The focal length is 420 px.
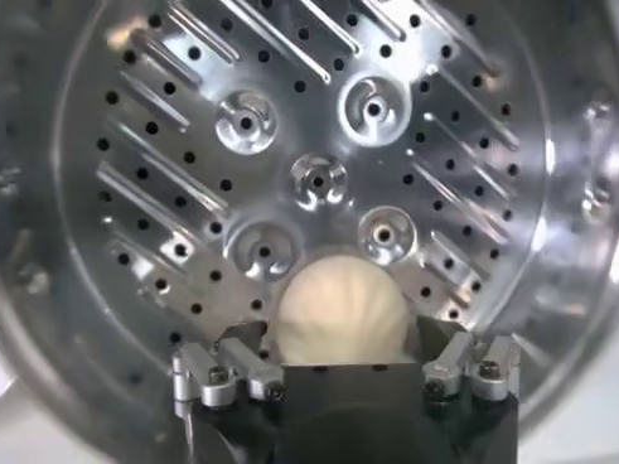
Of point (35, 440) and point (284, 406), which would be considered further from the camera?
point (35, 440)

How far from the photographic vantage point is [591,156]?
21.2 centimetres

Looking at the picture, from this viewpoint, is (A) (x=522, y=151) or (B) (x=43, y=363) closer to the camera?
(B) (x=43, y=363)

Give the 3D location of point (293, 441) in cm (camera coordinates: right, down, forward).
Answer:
(-0.5, 6.4, 12.5)

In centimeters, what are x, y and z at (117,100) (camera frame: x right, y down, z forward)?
(-10.1, -7.0, 22.6)

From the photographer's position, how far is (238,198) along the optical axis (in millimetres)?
239

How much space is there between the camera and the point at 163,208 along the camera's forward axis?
0.778ft

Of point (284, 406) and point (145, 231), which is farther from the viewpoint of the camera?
point (145, 231)

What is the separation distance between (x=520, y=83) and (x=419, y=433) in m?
0.207

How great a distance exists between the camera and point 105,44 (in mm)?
219

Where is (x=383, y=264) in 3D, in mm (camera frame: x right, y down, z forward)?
(45, 20, 251)

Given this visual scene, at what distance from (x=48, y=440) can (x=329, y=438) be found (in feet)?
1.328

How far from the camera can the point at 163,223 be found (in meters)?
0.239

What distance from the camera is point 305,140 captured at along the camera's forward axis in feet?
0.772

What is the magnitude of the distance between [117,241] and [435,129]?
0.193 metres

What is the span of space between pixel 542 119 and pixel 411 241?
10.7 cm

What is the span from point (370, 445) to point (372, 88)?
0.601ft

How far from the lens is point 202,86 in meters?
0.227

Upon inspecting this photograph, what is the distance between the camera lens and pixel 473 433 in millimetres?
128

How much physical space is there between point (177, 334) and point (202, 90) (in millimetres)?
142

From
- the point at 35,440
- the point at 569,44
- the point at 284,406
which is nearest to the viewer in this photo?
the point at 284,406

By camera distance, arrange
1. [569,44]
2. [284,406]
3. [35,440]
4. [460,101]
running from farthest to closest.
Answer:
1. [35,440]
2. [460,101]
3. [569,44]
4. [284,406]

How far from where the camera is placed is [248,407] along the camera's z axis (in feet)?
0.473
